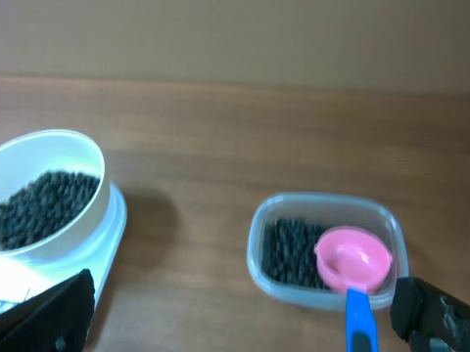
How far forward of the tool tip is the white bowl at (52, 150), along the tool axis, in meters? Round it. About 0.31m.
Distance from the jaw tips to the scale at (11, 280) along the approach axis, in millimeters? Roughly 211mm ahead of the tips.
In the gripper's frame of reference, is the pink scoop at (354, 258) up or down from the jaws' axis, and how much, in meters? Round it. It's 0.16m down in the gripper's frame.
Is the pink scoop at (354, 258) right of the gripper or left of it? right
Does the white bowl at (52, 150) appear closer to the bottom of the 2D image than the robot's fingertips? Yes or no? No.
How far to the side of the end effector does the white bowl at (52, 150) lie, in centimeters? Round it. Close to 26cm left.
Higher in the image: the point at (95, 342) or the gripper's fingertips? The gripper's fingertips are higher in the image.
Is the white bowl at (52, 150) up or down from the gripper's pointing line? Shift down.
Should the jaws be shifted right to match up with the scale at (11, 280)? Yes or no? no
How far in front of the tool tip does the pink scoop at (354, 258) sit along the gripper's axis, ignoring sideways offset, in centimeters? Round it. Approximately 21cm.
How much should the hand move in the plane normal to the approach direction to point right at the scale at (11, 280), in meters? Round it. It's 0.28m left and 0.19m down in the gripper's frame.
